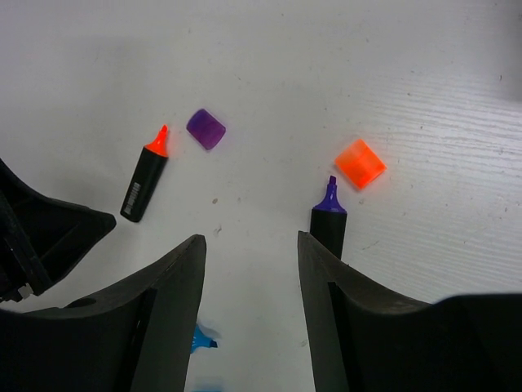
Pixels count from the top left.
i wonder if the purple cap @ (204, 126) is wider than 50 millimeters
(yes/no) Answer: No.
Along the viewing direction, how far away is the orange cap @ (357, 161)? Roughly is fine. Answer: Roughly 0.24 meters.
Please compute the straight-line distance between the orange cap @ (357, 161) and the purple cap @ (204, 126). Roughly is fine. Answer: Roughly 0.14 meters.
